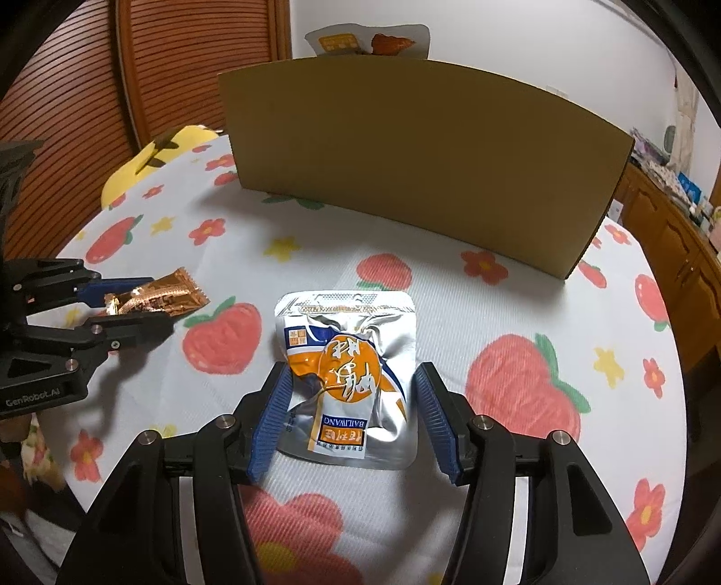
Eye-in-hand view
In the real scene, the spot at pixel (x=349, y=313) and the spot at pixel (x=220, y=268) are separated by 105mm, point to point.
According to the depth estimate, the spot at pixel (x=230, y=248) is 185mm from the camera.
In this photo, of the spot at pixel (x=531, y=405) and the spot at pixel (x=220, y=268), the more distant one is the spot at pixel (x=220, y=268).
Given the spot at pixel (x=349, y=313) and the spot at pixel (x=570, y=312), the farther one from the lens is the spot at pixel (x=570, y=312).
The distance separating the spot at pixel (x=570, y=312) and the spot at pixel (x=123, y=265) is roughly 351mm.
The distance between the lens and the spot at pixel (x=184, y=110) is 600mm.
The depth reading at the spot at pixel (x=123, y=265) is 178mm.
